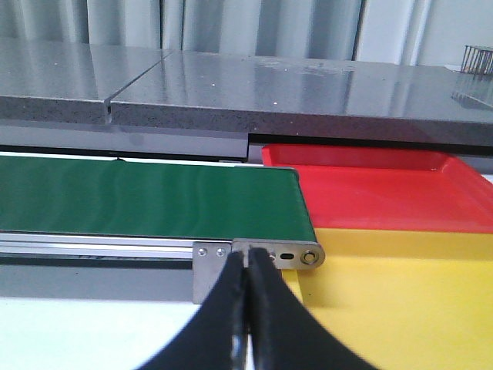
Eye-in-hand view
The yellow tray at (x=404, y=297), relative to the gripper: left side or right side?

right

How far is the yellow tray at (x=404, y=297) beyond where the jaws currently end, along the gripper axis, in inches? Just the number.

8.1

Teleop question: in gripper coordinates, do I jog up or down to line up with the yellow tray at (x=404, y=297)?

down

